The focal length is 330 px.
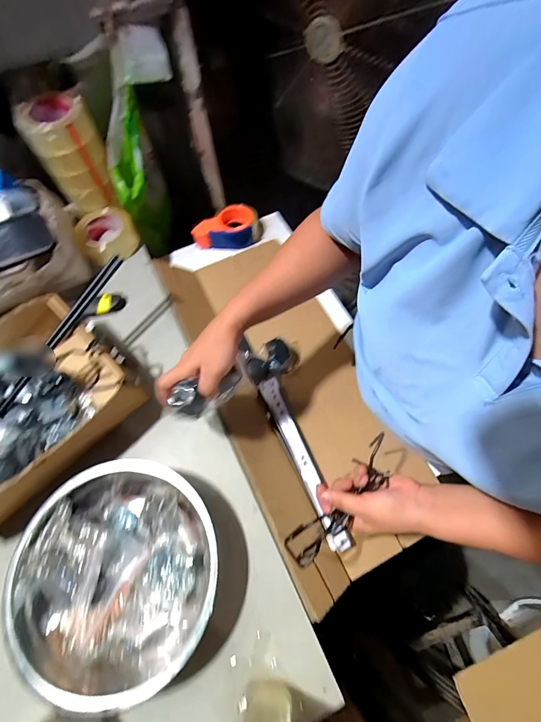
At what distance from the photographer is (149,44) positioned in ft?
1.903

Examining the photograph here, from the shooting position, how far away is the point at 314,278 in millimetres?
437

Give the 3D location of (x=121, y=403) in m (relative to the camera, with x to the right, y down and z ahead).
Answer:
(-0.223, 0.064, 0.501)

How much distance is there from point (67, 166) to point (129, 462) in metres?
0.566

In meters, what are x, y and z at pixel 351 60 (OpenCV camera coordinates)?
(0.155, -0.574, 0.637)

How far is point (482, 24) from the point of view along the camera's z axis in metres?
0.178

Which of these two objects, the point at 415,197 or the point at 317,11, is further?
the point at 317,11

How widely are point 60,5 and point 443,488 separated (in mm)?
889

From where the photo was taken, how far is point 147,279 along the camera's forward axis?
0.714 m

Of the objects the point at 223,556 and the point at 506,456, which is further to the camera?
the point at 223,556

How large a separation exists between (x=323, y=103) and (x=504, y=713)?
1.152 metres

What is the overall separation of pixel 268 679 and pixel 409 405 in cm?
38.8

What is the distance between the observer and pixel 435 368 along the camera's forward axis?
281 mm

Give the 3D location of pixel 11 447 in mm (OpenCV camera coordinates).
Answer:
(-388, 129, 499)

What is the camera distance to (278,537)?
18.51 inches

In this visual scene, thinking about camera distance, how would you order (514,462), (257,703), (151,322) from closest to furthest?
1. (514,462)
2. (257,703)
3. (151,322)

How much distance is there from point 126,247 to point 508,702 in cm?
105.1

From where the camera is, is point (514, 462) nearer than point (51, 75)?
Yes

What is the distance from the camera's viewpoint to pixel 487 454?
10.66 inches

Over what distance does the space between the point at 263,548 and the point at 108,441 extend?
30.1cm

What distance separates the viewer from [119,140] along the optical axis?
650mm

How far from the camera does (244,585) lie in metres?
0.461

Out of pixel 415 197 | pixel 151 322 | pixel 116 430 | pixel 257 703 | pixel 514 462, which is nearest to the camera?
pixel 415 197
